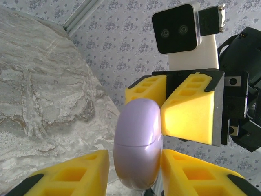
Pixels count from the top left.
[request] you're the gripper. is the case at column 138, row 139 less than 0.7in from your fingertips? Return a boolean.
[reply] false
